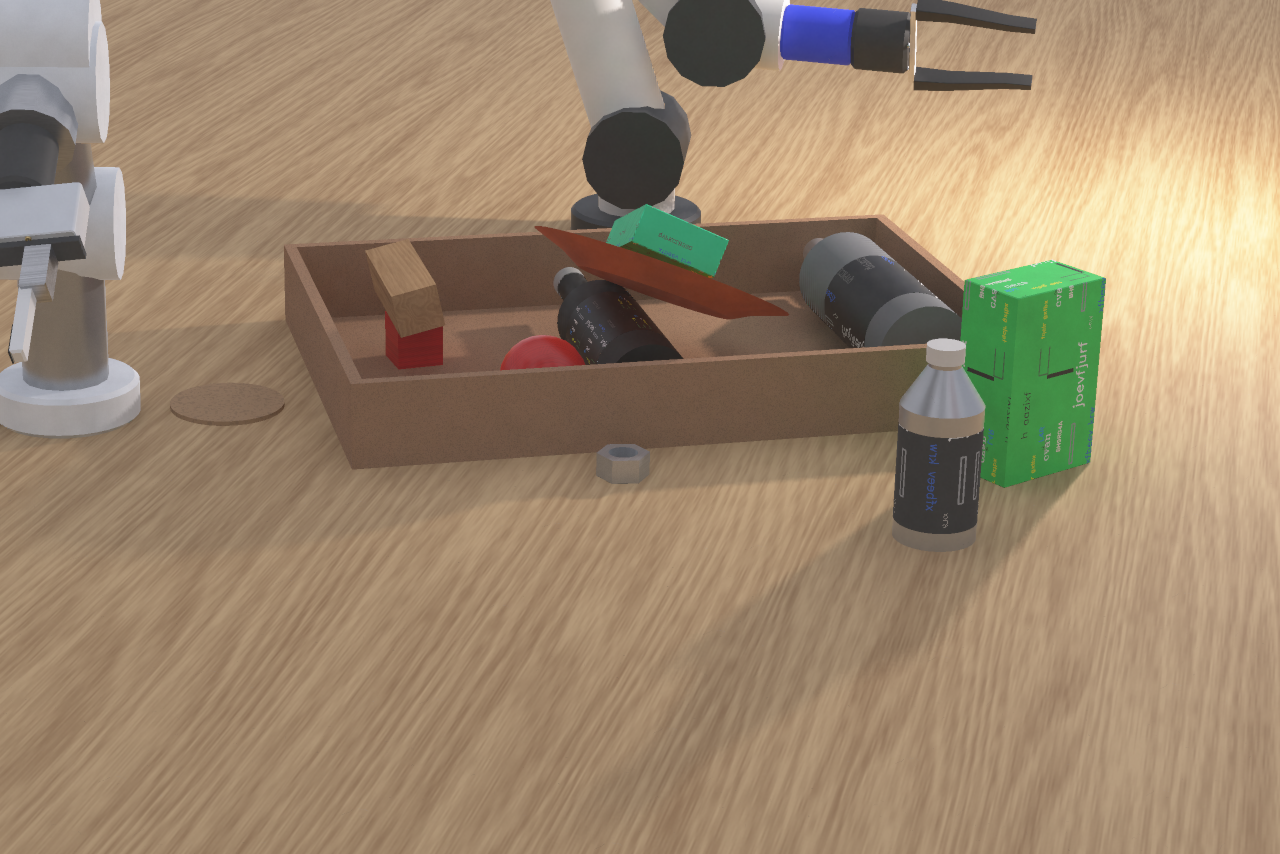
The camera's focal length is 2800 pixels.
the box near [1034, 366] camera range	2.29 metres
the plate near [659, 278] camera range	2.41 metres
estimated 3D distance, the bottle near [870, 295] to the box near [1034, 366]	0.28 metres
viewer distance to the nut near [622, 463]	2.29 metres
